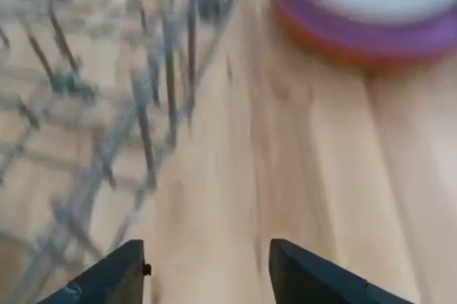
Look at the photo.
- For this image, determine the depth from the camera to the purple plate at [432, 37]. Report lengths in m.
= 0.293
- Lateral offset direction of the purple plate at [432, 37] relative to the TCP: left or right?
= right
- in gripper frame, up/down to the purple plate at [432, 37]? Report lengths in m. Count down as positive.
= -0.083
